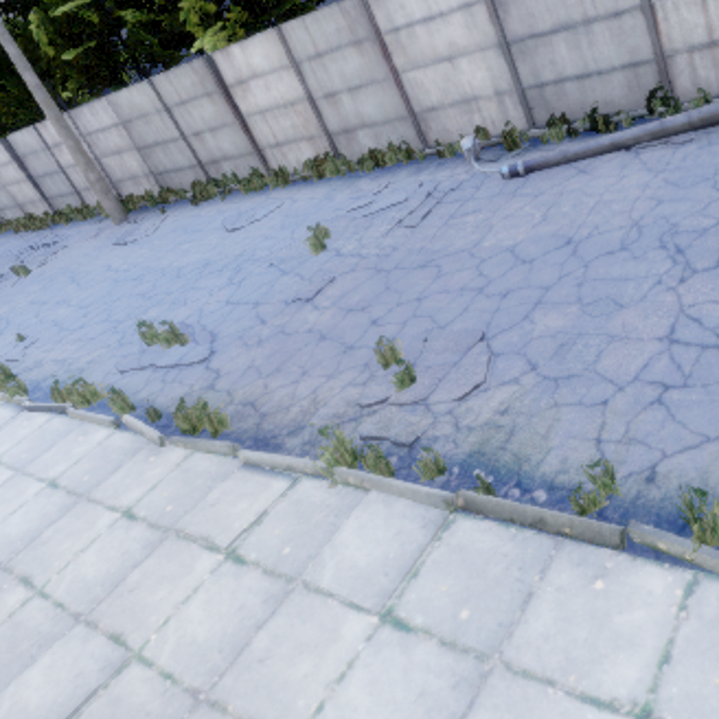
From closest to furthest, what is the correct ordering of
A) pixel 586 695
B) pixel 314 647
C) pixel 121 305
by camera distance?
pixel 586 695, pixel 314 647, pixel 121 305

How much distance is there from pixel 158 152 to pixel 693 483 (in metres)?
22.0

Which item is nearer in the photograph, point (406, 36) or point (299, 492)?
point (299, 492)

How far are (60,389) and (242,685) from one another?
851 cm

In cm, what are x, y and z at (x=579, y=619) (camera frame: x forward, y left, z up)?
(455, -144, -165)

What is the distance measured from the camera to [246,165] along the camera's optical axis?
21.0 m

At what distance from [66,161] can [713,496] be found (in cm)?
2834

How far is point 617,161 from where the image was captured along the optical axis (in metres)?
10.6

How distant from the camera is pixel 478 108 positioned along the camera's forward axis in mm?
14422

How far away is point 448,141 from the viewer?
15547 mm

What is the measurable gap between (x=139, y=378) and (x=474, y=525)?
7.37 meters

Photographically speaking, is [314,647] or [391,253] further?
[391,253]

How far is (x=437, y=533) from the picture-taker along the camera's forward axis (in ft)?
18.9

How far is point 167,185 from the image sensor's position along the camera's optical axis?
24.6 metres

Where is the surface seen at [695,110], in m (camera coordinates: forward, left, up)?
(10.04, -5.31, 3.93)

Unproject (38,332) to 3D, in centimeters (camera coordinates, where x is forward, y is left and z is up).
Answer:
(1662, 680, 72)

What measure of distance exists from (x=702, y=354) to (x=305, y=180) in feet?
46.9

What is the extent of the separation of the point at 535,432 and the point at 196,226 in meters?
15.0

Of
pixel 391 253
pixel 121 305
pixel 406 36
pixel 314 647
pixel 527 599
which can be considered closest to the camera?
pixel 527 599

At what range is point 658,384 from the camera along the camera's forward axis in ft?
19.5

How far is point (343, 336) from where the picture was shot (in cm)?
964

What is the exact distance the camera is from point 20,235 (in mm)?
31197

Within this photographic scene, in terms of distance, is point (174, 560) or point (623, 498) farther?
point (174, 560)
